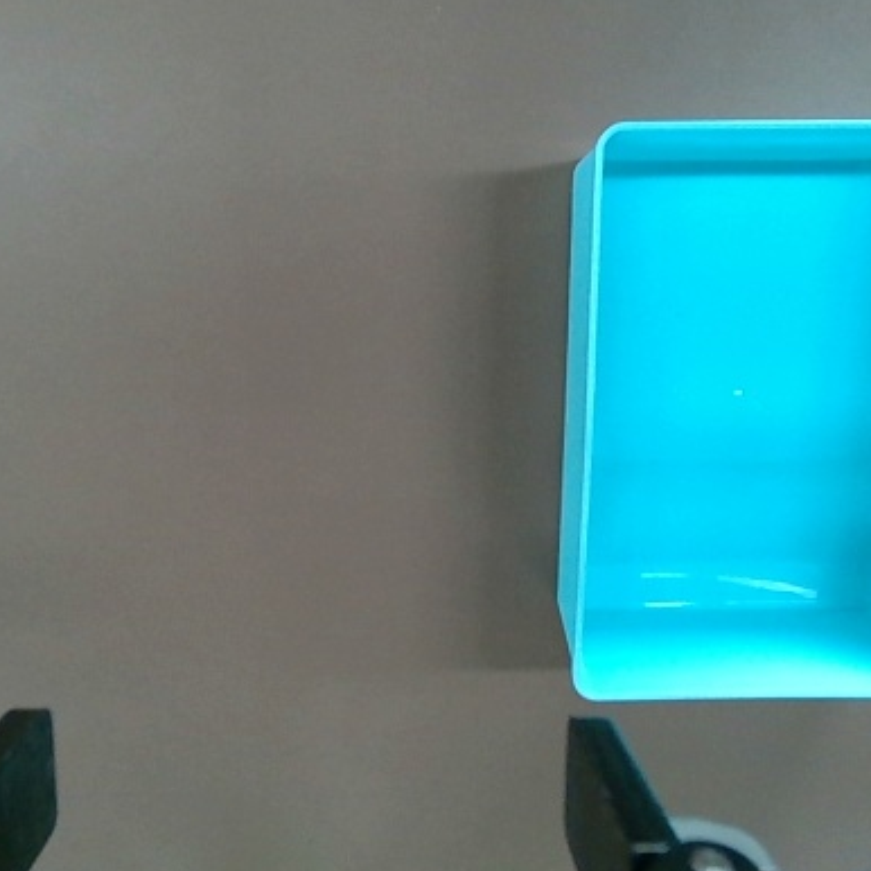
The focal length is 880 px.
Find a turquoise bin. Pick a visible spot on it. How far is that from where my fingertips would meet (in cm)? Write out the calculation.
Where the fingertips would meet: at (318, 732), depth ≈ 16.4 cm
Turquoise bin: at (808, 298), depth ≈ 55.3 cm
Ahead = object depth − fingertip depth = 55.3 − 16.4 = 38.9 cm
Right of the fingertips ≈ 28.7 cm
Down from the fingertips ≈ -13.3 cm
Distance = √(ahead² + right² + down²) = √(38.9² + 28.7² + (-13.3)²) = 50.1 cm
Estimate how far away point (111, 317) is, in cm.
56.2
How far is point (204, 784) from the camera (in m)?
0.634
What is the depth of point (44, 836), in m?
0.145
